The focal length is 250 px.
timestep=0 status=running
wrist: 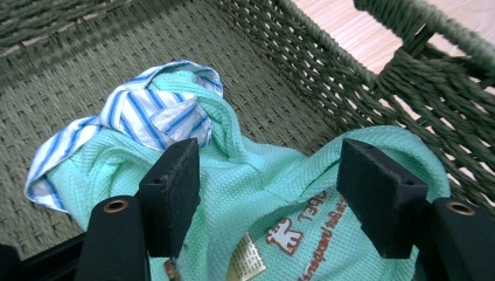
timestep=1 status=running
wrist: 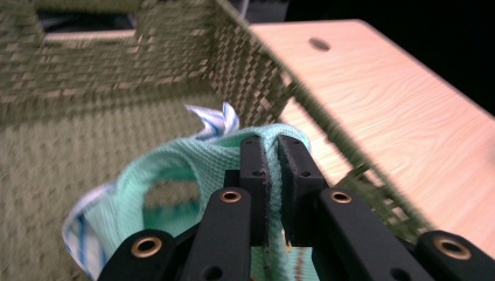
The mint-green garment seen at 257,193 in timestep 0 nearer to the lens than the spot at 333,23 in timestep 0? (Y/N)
Y.
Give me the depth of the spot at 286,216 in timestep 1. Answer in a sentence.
The depth is 86 mm.
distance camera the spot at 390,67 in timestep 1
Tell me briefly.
550 mm or so.
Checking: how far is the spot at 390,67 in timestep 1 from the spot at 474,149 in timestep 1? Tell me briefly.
Roughly 224 mm in a straight line.
